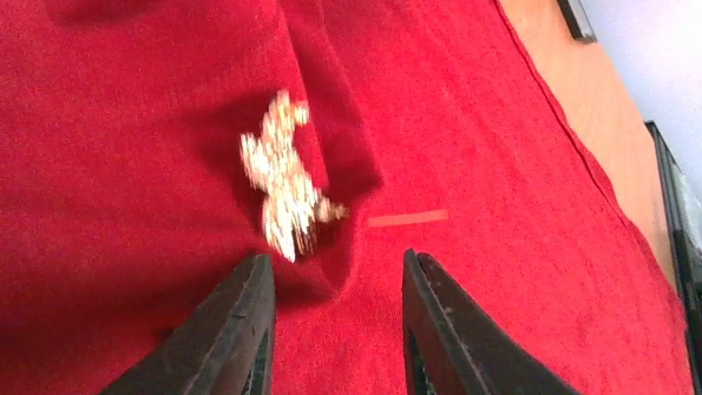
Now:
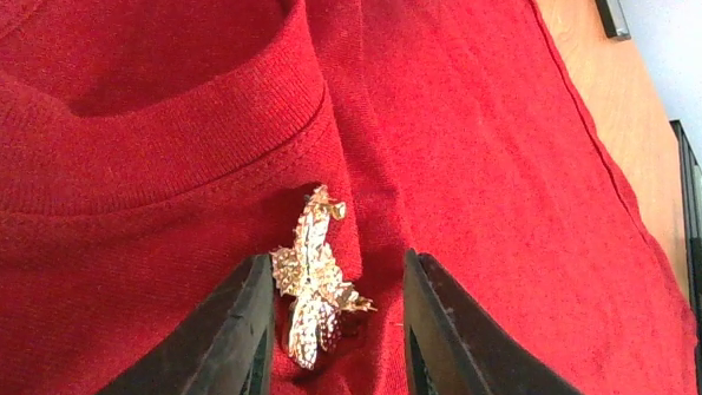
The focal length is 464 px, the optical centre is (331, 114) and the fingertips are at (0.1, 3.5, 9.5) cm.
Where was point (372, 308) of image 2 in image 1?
[344, 215]
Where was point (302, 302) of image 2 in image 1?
[274, 201]
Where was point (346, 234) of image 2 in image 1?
[310, 141]
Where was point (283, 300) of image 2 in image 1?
[255, 196]
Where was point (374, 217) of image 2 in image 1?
[340, 137]
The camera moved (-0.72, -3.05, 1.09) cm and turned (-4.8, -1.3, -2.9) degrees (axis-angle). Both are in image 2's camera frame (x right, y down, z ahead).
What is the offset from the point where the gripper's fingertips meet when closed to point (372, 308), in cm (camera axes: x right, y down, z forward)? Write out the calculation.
In image 1: (344, 215)
Lens distortion: small
With the camera's turn undone = (344, 215) rotated by (4.8, 1.3, 2.9) degrees = (350, 176)
Shift in y = 176 − 308 = -132 px
Pixels from centre = 176 − 114 = 62 px
Depth = (focal length × move down − pixels from centre × move ahead) ÷ shift = (464 × (-3.05) − 62 × 1.09) ÷ (-132) = (-1415.2 − 67.58) ÷ (-132) = -1482.78 ÷ (-132) = 11.2 cm
Right of the camera = (x − centre x) × depth ÷ focal length = (372 − 331) × 11.2 ÷ 464 = 1.0 cm
Down from the camera = (y − centre y) × depth ÷ focal length = (308 − 114) × 11.2 ÷ 464 = 4.7 cm
From the fingertips = (right, down, depth) − fingertips = (1.0, 4.7, 11.2) − (0.1, 3.5, 9.5) = (0.9, 1.2, 1.7) cm
Is that point where the fingertips would close? no
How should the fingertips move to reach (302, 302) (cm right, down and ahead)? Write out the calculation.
In image 1: (274, 201)
Lens distortion: small
With the camera's turn undone = (274, 201) rotated by (4.8, 1.3, 2.9) degrees = (282, 158)
Shift in y = 158 − 302 = -144 px
Pixels from centre = 158 − 114 = 44 px
Depth = (focal length × move down − pixels from centre × move ahead) ÷ shift = (464 × (-3.05) − 44 × 1.09) ÷ (-144) = (-1415.2 − 47.96) ÷ (-144) = -1463.16 ÷ (-144) = 10.2 cm
Right of the camera = (x − centre x) × depth ÷ focal length = (302 − 331) × 10.2 ÷ 464 = -0.6 cm
Down from the camera = (y − centre y) × depth ÷ focal length = (302 − 114) × 10.2 ÷ 464 = 4.1 cm
From the fingertips = (right, down, depth) − fingertips = (-0.6, 4.1, 10.2) − (0.1, 3.5, 9.5) = (-0.7, 0.6, 0.7) cm
Is that point where the fingertips would close? yes
